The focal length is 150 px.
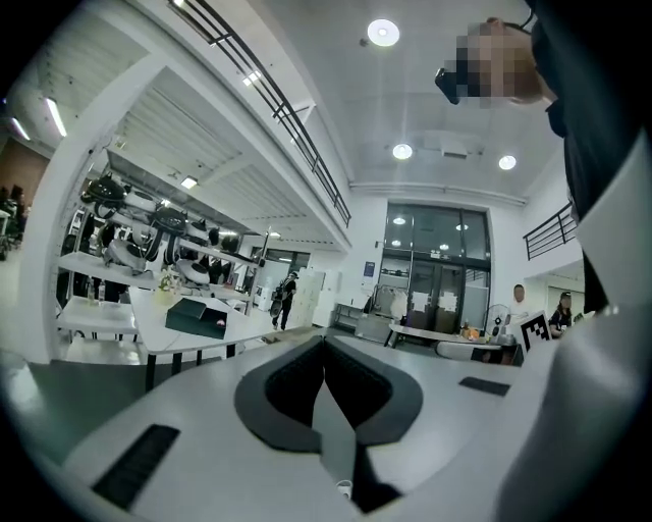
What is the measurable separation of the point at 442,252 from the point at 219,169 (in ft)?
19.025

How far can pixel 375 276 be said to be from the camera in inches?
171.45

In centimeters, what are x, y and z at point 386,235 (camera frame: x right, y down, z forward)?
(203.1, -86.9, 471.4)

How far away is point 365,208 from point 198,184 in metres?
4.681

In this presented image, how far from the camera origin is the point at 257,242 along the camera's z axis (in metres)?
6.193

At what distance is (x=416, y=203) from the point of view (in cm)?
451.6

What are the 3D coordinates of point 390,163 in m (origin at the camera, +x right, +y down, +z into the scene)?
(1.976, -2.901, 3.874)

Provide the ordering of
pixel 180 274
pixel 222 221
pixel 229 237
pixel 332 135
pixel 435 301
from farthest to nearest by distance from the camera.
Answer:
pixel 435 301 → pixel 332 135 → pixel 229 237 → pixel 222 221 → pixel 180 274

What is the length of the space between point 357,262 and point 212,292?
3942 mm

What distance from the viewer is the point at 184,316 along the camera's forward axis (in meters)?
0.486

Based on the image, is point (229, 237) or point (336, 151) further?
point (336, 151)

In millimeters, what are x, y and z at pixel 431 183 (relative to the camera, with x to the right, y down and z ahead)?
(3374, -2474, 3928)

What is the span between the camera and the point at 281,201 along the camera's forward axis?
117.57 inches

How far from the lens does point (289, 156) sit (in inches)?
70.88

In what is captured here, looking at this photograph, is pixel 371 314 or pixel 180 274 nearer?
pixel 180 274

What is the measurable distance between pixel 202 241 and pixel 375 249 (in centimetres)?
430.6

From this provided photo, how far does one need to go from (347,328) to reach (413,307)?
6.511ft

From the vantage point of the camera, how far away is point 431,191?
4115 millimetres

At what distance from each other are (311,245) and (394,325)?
3.914 m

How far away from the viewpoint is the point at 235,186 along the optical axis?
2.632m

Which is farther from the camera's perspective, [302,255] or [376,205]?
[302,255]

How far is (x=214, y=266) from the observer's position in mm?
1859

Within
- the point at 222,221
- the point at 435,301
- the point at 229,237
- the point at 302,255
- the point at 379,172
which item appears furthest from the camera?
the point at 302,255
